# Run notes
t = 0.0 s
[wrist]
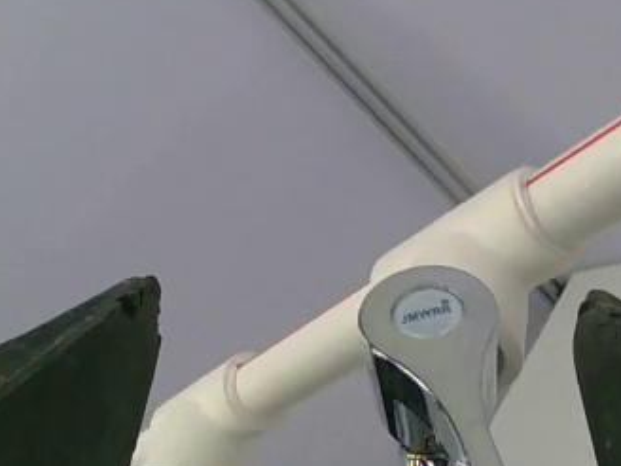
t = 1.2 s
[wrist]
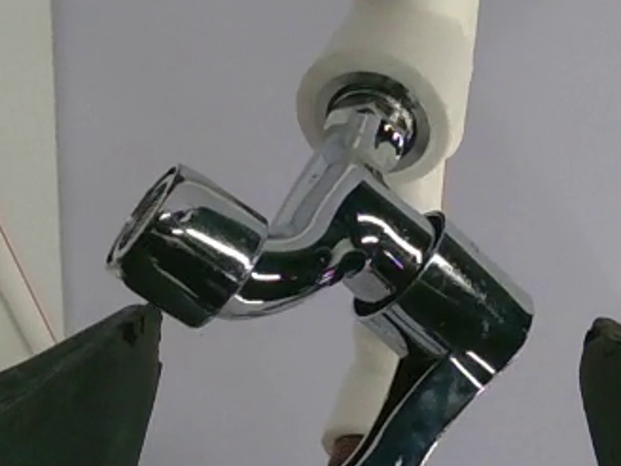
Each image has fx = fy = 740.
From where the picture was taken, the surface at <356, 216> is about 145 mm away.
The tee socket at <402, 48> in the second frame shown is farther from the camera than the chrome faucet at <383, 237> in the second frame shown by 22 mm.
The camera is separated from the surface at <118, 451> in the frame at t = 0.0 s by 134 mm.
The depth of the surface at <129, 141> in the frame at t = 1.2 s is 721 mm.
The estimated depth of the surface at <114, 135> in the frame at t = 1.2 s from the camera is 723 mm.
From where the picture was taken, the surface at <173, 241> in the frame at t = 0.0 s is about 816 mm away.
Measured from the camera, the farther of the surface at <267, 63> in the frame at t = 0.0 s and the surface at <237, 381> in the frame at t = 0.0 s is the surface at <267, 63> in the frame at t = 0.0 s.
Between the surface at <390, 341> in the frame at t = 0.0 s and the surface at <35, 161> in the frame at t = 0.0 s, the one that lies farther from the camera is the surface at <35, 161> in the frame at t = 0.0 s.
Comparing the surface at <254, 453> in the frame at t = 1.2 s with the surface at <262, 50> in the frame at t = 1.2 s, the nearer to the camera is the surface at <262, 50> in the frame at t = 1.2 s.
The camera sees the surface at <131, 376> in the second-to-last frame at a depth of 139 mm.
